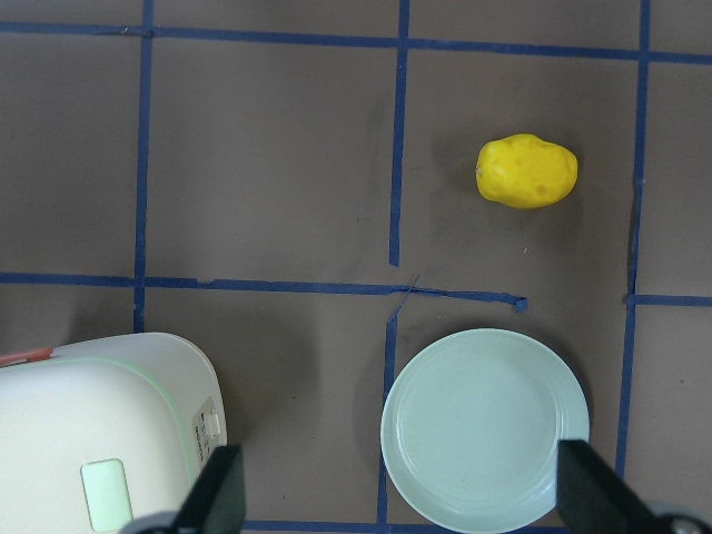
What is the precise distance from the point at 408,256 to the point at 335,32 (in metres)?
0.223

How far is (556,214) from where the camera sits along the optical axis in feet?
1.638

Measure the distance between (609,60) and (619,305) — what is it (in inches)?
9.35

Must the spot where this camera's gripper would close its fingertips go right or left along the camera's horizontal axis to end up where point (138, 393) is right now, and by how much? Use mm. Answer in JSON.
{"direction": "left", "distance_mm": 154}

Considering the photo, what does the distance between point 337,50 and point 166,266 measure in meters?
0.262

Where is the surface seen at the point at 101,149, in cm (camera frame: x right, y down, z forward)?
(-24.7, -10.8, 48.6)

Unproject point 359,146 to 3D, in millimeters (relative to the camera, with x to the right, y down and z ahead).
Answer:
(-3, -112, 492)

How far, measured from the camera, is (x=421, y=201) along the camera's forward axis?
495mm

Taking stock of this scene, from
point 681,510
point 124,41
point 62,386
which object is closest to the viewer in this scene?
point 62,386

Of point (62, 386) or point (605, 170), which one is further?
point (605, 170)

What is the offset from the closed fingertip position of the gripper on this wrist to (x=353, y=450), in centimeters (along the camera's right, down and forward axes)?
(-2.0, 12.3, 34.5)

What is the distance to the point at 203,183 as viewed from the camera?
489mm

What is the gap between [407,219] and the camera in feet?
1.627

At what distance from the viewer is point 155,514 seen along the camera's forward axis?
1.047ft

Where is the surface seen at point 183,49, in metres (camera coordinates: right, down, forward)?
(-0.169, -0.201, 0.483)

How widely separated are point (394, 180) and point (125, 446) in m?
0.316

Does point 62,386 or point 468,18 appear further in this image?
point 468,18

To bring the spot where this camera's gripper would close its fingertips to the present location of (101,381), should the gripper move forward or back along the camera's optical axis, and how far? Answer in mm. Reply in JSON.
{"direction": "forward", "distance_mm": 164}

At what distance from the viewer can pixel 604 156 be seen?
498 mm

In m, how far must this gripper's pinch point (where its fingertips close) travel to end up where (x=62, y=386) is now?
0.254

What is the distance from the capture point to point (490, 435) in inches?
19.58

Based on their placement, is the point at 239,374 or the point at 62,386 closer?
the point at 62,386

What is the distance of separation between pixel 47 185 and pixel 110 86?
0.366 feet

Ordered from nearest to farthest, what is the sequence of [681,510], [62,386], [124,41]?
[62,386] < [124,41] < [681,510]

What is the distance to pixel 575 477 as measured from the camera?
0.134 m

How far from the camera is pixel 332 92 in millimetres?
489

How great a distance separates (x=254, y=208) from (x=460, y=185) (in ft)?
0.652
